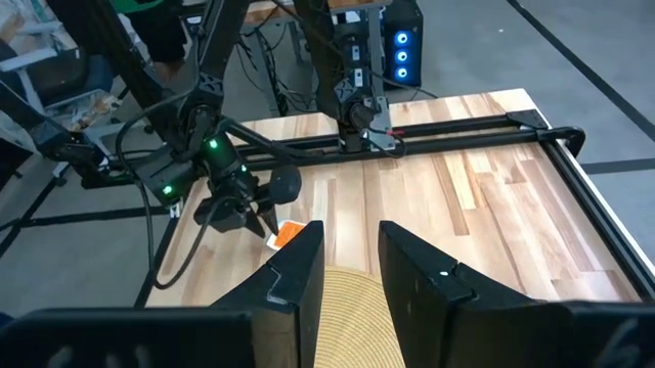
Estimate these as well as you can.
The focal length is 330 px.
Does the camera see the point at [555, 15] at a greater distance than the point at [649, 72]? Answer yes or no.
Yes
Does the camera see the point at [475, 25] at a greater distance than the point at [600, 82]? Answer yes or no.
Yes
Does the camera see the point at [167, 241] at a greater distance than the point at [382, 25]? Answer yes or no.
No
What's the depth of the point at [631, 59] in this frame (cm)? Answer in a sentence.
From the look of it, the point at [631, 59] is 221 centimetres from the camera.
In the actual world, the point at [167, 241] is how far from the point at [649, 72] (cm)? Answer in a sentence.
Measured in 3D, the distance from the point at [167, 241] to the point at [649, 72] is 290 centimetres.
